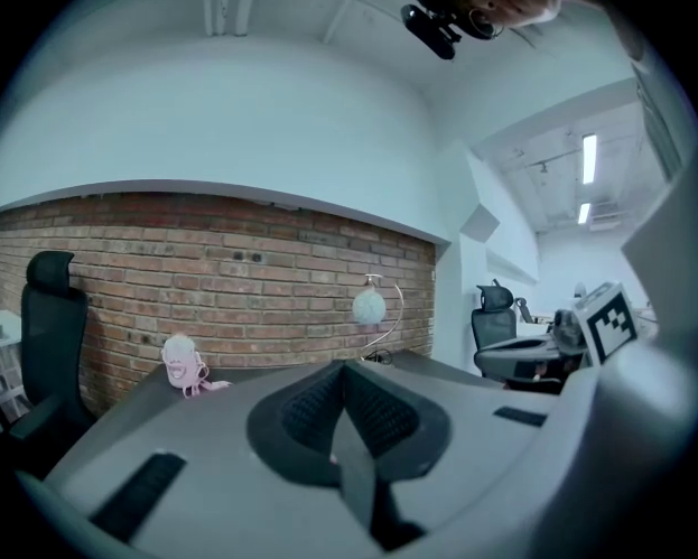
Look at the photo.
sensor-to-point (397,289) distance: 911 mm
point (441,196) vs point (392,360) nearer camera: point (392,360)
point (397,289) / point (326,304) distance: 410 mm
point (326,304) depth estimate: 726 mm
